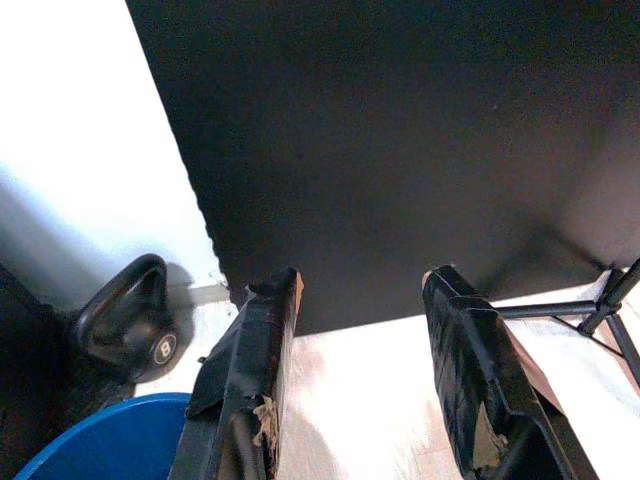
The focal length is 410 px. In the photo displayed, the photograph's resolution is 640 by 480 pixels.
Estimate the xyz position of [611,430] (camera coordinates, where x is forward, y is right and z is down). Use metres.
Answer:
(0.705, 0.508, 0.339)

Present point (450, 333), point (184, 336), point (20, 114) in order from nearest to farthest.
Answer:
point (450, 333), point (20, 114), point (184, 336)

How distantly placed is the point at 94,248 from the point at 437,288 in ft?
2.77

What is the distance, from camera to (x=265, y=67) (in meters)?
0.44

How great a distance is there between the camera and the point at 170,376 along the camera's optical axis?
829mm

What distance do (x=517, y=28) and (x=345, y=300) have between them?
20.69 inches

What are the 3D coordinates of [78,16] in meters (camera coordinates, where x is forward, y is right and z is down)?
(0.501, -0.300, -0.272)

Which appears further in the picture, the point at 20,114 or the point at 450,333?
the point at 20,114

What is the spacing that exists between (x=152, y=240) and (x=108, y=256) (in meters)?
0.10

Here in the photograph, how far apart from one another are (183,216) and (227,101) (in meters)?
0.36

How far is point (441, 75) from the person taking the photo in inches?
18.97

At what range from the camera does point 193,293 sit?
905 millimetres

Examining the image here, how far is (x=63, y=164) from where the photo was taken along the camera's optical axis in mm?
646

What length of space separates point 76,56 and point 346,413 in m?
0.72

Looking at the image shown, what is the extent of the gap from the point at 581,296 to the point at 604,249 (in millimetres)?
135

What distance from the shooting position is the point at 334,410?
0.77 meters

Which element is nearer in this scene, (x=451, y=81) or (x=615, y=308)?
(x=451, y=81)

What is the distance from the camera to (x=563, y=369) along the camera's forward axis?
2.590 feet

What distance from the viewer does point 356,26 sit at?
1.401 feet

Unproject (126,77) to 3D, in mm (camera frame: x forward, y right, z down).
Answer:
(565, -271, -222)

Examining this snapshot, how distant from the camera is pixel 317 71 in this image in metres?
0.46

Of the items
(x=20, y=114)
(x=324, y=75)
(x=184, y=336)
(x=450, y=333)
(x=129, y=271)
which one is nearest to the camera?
(x=450, y=333)

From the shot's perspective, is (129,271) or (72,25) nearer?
(72,25)
